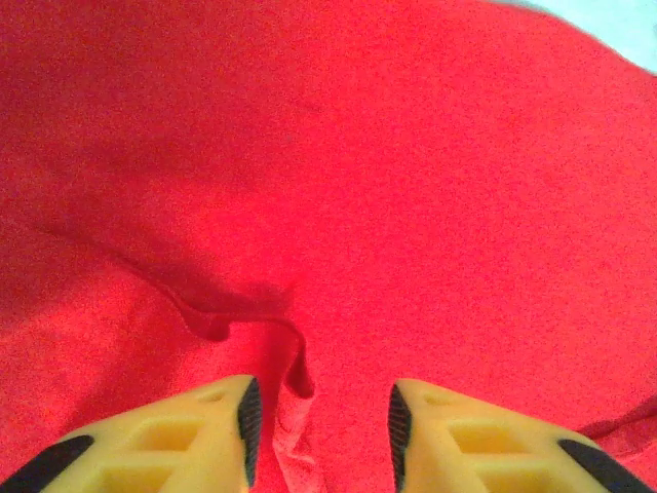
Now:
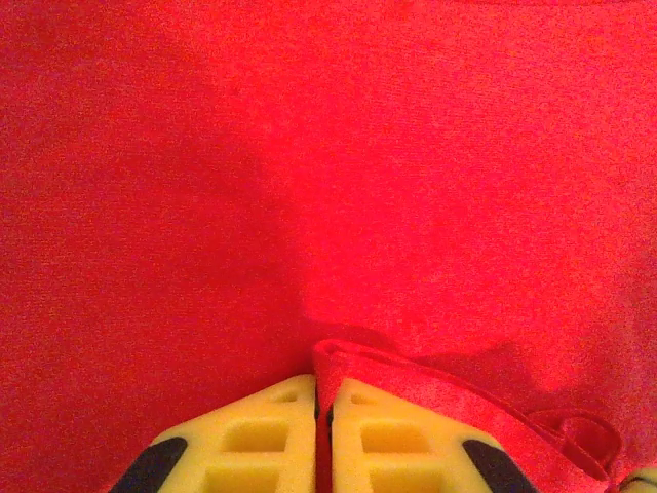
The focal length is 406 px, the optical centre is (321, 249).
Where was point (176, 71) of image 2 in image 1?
out of view
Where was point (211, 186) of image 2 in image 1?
out of view
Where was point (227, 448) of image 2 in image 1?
on the gripper
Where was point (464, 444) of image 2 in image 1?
on the gripper
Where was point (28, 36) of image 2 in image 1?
out of view
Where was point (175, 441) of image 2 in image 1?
on the gripper
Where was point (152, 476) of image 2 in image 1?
on the gripper
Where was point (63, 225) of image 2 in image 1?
out of view
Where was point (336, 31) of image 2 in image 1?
out of view
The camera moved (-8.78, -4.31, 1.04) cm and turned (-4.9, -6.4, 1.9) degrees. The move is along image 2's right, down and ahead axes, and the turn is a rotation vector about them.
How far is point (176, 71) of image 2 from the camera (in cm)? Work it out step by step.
Match in image 1: out of view, so can't triangulate
Depth by eye ≈ 8.1 cm
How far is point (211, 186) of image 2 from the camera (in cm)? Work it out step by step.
Match in image 1: out of view, so can't triangulate
Depth by eye ≈ 8.6 cm
